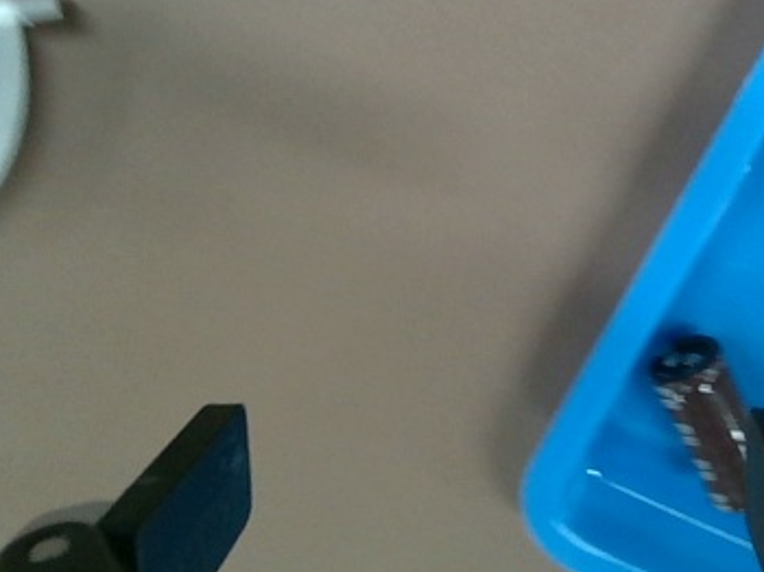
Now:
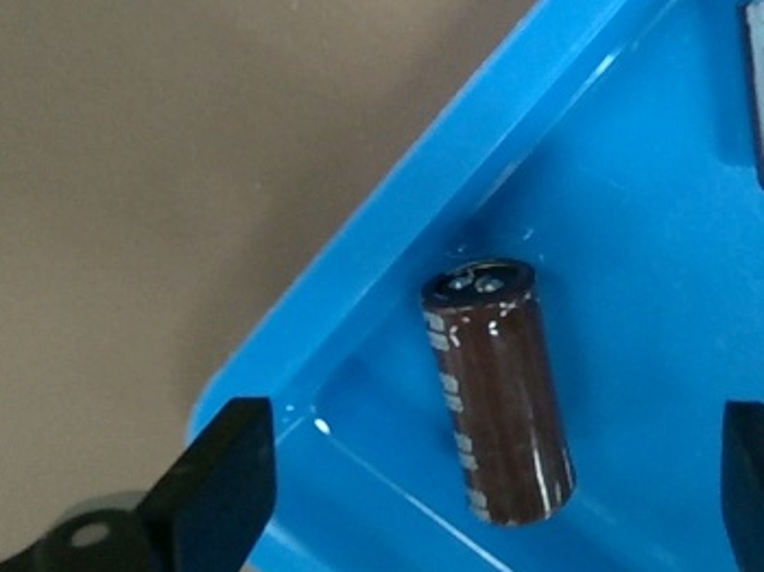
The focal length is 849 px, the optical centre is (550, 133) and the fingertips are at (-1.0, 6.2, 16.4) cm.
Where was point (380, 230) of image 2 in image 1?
[623, 346]
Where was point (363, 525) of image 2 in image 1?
[642, 532]
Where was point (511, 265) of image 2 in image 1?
[702, 340]
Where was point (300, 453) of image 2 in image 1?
[586, 493]
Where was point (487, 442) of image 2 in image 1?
[718, 461]
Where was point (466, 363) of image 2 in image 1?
[693, 414]
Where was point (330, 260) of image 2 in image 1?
[595, 373]
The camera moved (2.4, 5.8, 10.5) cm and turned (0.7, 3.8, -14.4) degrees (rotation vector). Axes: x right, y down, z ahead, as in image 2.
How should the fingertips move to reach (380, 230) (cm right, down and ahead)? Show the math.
In image 1: (623, 346)
Lens distortion: small
Corrected for the turn = (623, 346) rotated by (-0.7, -3.8, 14.4) degrees = (511, 361)
Shift in x = 511 − 380 = 131 px
Pixels from centre = 511 − 550 = -39 px
Depth = (focal length × move right − pixels from centre × move ahead) / shift = (849 × 2.4 − (-39) × 10.5) / 131 = (2037.6 − (-409.5)) / 131 = 2447.1 / 131 = 18.7 cm
Right of the camera = (x − centre x) × depth / focal length = (380 − 550) × 18.7 / 849 = -3.7 cm
Down from the camera = (y − centre y) × depth / focal length = (230 − 133) × 18.7 / 849 = 2.1 cm
Offset = (right, down, depth) − fingertips = (-3.7, 2.1, 18.7) − (-1.0, 6.2, 16.4) = (-2.7, -4.1, 2.3) cm
Between the fingers? no
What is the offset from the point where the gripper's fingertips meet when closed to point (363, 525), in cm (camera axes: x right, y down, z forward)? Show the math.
In image 1: (642, 532)
Lens distortion: small
Corrected for the turn = (642, 532) rotated by (-0.7, -3.8, 14.4) degrees = (483, 548)
Shift in x = 483 − 363 = 120 px
Pixels from centre = 483 − 550 = -67 px
Depth = (focal length × move right − pixels from centre × move ahead) / shift = (849 × 2.4 − (-67) × 10.5) / 120 = (2037.6 − (-703.5)) / 120 = 2741.1 / 120 = 22.8 cm
Right of the camera = (x − centre x) × depth / focal length = (363 − 550) × 22.8 / 849 = -5.0 cm
Down from the camera = (y − centre y) × depth / focal length = (525 − 133) × 22.8 / 849 = 10.5 cm
Offset = (right, down, depth) − fingertips = (-5.0, 10.5, 22.8) − (-1.0, 6.2, 16.4) = (-4.0, 4.3, 6.4) cm
Between the fingers? no
